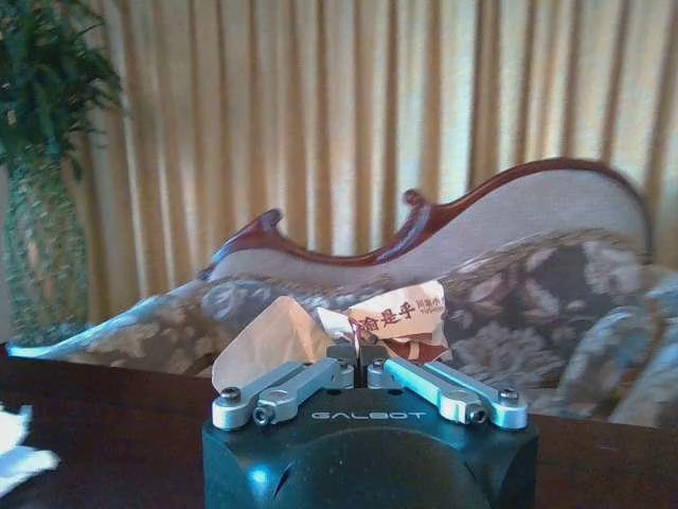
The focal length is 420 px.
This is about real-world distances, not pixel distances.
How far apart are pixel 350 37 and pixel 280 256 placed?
113.7 centimetres

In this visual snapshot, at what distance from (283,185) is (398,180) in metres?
0.60

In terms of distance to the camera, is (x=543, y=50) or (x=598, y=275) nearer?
(x=598, y=275)

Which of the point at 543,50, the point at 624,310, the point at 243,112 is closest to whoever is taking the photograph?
the point at 624,310

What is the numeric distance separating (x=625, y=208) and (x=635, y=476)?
1.30 meters

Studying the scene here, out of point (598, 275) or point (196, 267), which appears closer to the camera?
point (598, 275)

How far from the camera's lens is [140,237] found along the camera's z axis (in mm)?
2420

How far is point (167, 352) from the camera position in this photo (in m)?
1.30

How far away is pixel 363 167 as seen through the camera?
2.09 m

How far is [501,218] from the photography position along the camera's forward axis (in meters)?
1.45

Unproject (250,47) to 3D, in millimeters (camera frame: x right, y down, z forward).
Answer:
(-429, -1069, 2103)

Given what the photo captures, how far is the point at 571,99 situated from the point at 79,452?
2.18m

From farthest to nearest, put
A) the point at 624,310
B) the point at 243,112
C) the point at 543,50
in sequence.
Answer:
1. the point at 243,112
2. the point at 543,50
3. the point at 624,310

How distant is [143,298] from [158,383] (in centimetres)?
220.0

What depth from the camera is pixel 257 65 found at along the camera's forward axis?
2.11m

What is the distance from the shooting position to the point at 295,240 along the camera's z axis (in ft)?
7.30

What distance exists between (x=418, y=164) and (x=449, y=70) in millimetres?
447

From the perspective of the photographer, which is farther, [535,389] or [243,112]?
[243,112]

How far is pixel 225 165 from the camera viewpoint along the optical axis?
2264 millimetres

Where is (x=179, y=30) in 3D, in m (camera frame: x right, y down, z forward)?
(-0.815, -1.191, 2.162)

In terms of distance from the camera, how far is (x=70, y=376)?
1.695 feet

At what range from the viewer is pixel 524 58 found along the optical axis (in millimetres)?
1875

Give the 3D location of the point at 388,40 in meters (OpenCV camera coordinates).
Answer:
(0.254, -1.024, 1.955)
